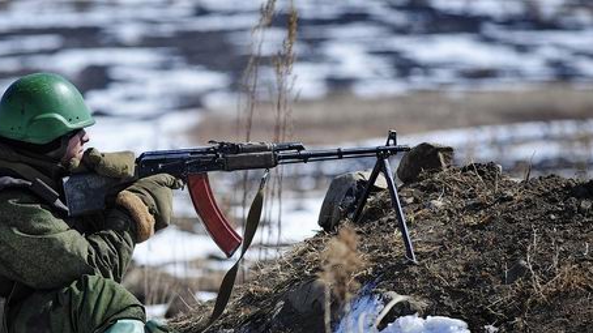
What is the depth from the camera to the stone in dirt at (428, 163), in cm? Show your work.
Edges: (395, 173), (453, 148)
Real size across the line of sight ≈ 30.7 cm
Size in pixels = √((453 - 395)² + (173 - 148)²) = 63 px
Focal length ≈ 2560 px
Distance from the camera = focal length × real size / size in pixels = 2560 × 30.7 / 63 = 1247.5 cm
